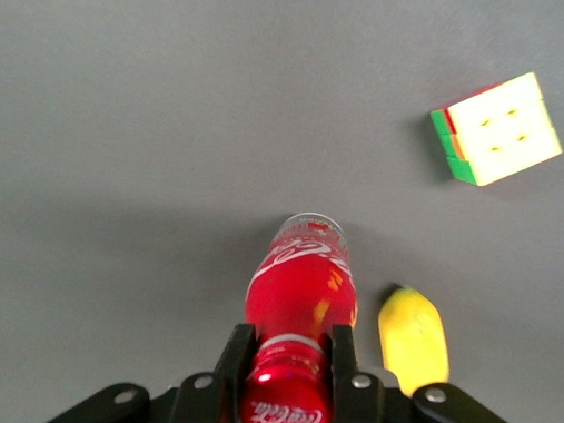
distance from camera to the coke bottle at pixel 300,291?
6.9in, roughly.
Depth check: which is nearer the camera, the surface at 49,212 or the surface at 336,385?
That's the surface at 336,385.
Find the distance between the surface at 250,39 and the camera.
About 12.7in.
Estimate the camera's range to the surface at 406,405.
The camera is 4.1in from the surface at 406,405.
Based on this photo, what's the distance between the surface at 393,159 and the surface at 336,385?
Roughly 9.6in in a straight line.
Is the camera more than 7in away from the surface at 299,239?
Yep
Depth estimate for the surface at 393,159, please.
The depth is 12.9in.
